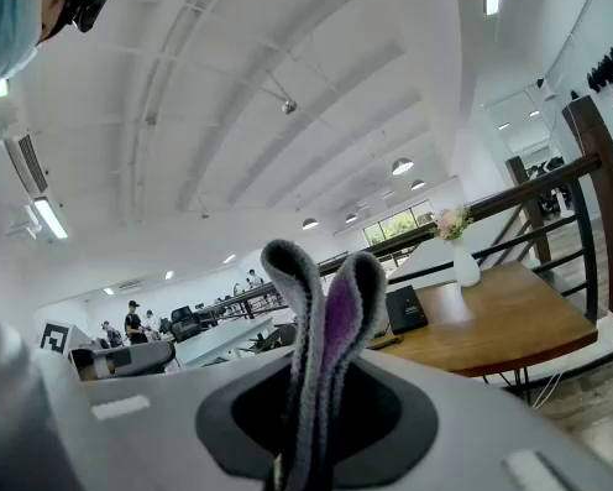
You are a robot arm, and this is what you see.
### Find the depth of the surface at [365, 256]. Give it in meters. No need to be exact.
Approximately 0.1 metres

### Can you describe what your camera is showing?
A folded grey and purple piece of fabric stands up close to the camera, with a wooden table holding a white vase of flowers, dark railings and a big white room with people behind it.

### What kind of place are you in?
A large, bright indoor workspace

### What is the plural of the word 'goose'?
Geese

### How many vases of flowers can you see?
One

